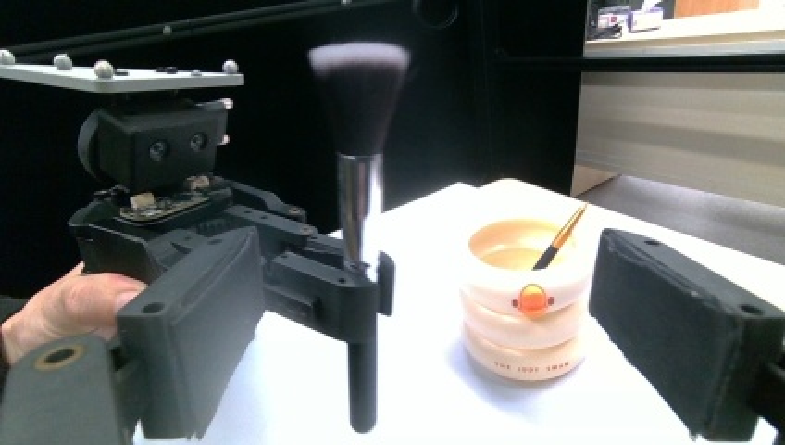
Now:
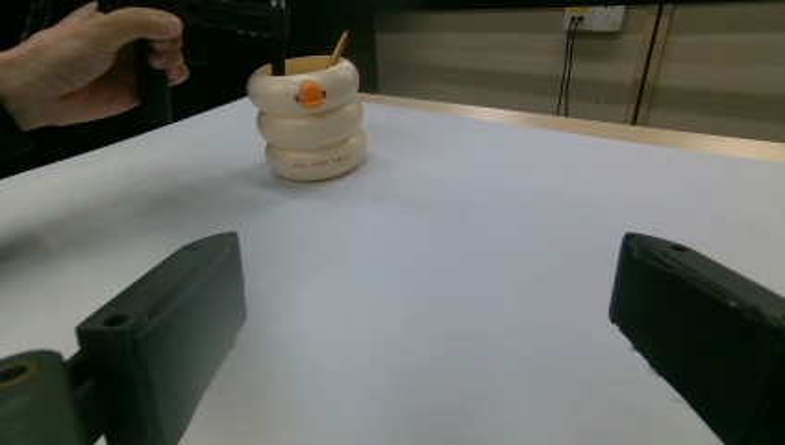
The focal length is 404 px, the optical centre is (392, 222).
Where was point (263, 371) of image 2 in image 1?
out of view
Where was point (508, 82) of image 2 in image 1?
[761, 151]
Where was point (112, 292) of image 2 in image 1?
out of view
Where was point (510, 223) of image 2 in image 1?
out of view
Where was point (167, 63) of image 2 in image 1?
hidden
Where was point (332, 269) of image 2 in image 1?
out of view
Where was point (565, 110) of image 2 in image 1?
out of view
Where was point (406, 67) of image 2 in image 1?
[613, 124]
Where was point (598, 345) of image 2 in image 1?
out of view
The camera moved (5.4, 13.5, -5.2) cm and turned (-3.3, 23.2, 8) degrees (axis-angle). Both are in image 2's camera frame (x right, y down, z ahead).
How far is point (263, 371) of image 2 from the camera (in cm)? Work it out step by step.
In image 1: out of view, so can't triangulate
Estimated depth ≈ 20.8 cm
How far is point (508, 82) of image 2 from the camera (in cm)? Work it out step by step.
In image 1: (761, 151)
Lens distortion: small
Without the rotation = (761, 151) rotated by (3.3, -23.2, -8) degrees = (525, 114)
Shift in y = 114 − 82 = 32 px
Pixels from centre = 114 − 222 = -108 px
Depth = (focal length × move down − pixels from centre × move ahead) / shift = (404 × 13.5 − (-108) × (-5.2)) / 32 = (5454 − 561.6) / 32 = 4892.4 / 32 = 152.9 cm
